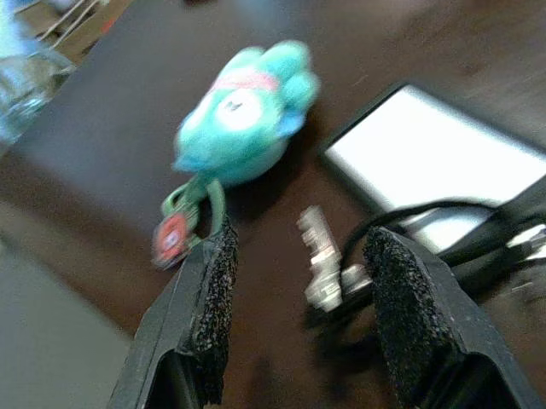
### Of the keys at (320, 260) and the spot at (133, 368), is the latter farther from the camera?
nope

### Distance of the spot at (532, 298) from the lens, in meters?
0.11 meters

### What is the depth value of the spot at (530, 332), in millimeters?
110 millimeters

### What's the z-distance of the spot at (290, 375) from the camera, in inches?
5 inches

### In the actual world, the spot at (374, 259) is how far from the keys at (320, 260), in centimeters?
5 centimeters

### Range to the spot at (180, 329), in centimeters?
7 centimeters

